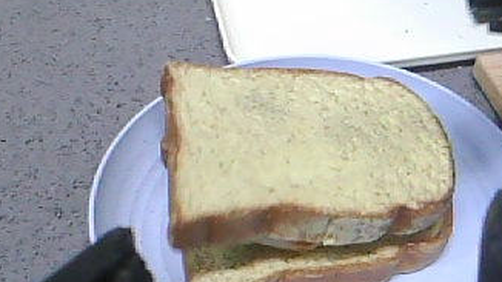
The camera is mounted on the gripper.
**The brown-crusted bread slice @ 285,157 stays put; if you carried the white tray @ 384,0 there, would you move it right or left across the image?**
left

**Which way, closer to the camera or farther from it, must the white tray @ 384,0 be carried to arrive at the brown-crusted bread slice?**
closer

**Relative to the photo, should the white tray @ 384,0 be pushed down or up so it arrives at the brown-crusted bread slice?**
down

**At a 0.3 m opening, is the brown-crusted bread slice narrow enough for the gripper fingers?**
yes

